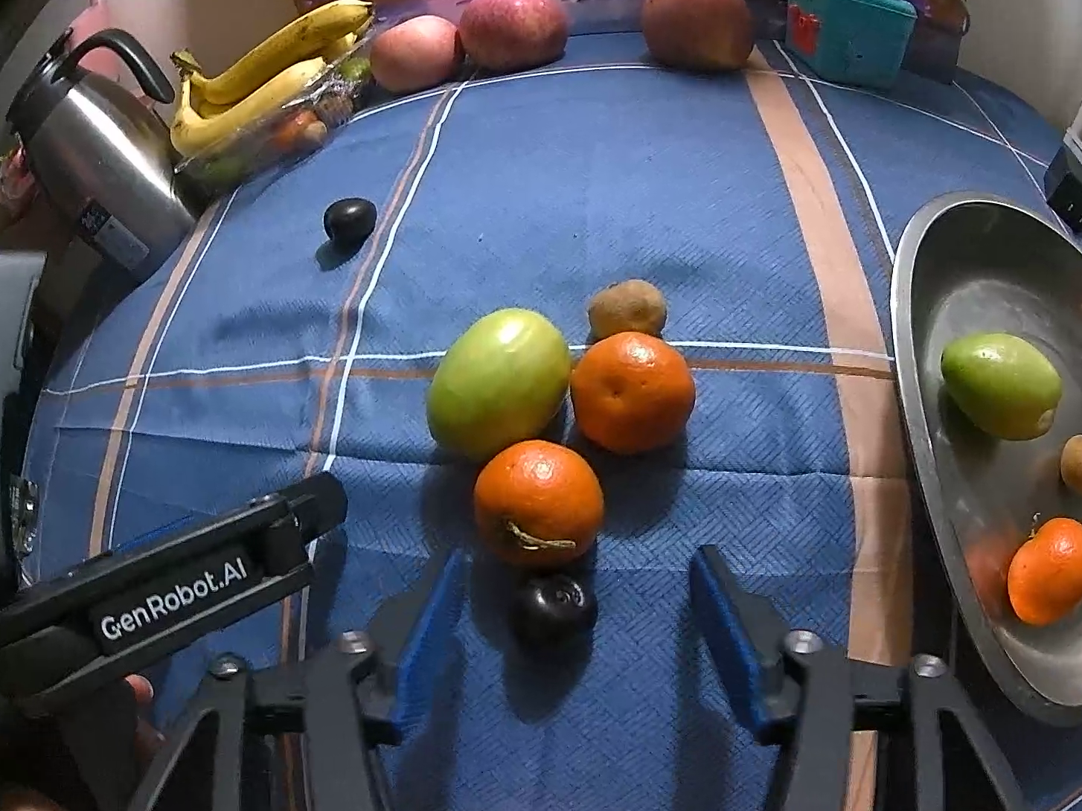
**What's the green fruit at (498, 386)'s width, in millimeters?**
37 millimeters

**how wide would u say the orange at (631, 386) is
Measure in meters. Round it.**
0.04 meters

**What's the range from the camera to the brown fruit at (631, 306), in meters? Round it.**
0.14 meters

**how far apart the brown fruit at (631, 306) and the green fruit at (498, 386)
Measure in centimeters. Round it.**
5 centimeters

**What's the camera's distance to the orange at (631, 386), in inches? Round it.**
5 inches

